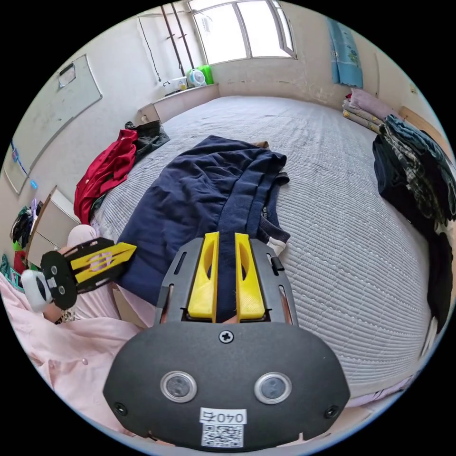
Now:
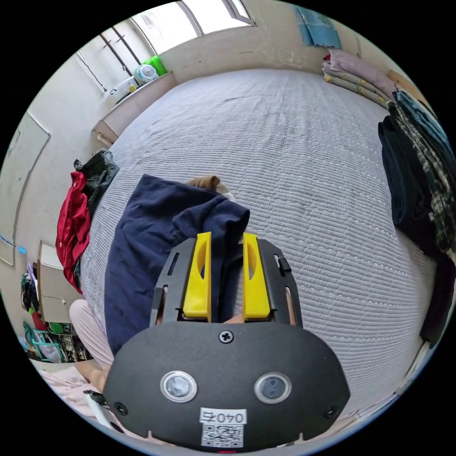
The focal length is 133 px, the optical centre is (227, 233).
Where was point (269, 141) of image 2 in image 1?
[295, 141]
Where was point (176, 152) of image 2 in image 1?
[229, 135]
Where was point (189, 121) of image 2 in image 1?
[237, 122]
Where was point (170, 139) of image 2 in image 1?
[222, 128]
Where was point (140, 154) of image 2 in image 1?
[193, 132]
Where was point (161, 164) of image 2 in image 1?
hidden
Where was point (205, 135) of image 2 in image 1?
[252, 131]
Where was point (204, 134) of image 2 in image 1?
[251, 130]
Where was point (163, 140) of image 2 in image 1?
[216, 128]
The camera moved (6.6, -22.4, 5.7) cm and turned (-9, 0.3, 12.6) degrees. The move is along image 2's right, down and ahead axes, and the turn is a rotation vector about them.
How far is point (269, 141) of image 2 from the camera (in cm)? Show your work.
Match in image 1: (295, 141)
Lens distortion: too large to triangulate
Depth by eye: about 27.3 cm
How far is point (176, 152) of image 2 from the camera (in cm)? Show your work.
Match in image 1: (229, 135)
Lens distortion: too large to triangulate
Depth by eye: about 34.6 cm
